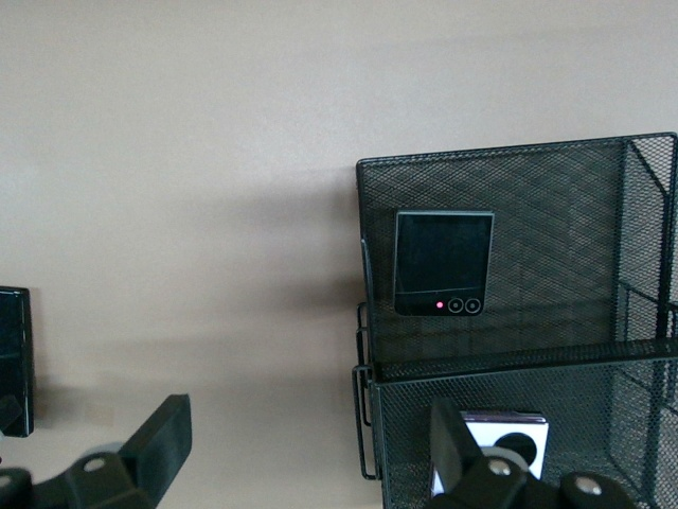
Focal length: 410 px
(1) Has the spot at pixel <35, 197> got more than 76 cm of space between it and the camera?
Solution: No.
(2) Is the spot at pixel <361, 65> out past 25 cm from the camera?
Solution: Yes.
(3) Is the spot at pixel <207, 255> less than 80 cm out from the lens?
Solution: Yes.
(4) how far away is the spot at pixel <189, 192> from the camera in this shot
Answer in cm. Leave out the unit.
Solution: 38
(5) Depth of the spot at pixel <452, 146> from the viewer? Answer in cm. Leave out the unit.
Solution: 37
